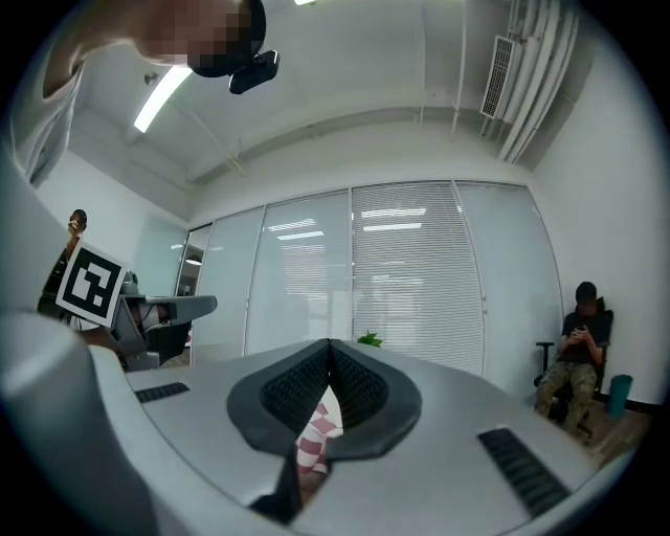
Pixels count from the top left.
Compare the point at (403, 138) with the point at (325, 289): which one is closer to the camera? The point at (325, 289)
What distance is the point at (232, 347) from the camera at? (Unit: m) 1.45 metres
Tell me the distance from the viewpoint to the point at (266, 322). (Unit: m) 1.43 metres
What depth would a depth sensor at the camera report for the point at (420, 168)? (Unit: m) 1.47 metres
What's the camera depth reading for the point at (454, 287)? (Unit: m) 1.09 metres
